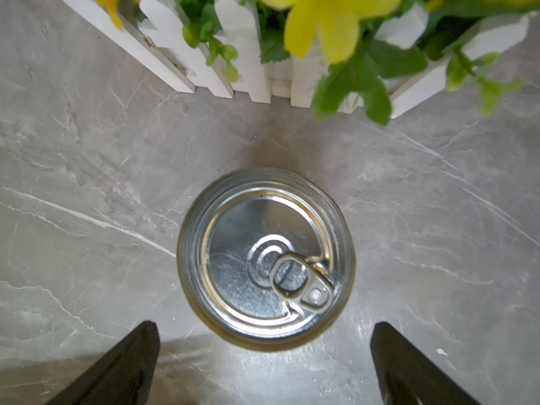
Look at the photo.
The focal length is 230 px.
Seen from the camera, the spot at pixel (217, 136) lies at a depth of 220 millimeters.
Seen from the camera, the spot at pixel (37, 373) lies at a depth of 252 millimeters.
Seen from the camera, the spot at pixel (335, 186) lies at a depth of 218 millimeters.
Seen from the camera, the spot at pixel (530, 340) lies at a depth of 222 millimeters.
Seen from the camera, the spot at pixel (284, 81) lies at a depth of 183 millimeters.
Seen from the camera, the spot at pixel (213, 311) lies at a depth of 117 millimeters.
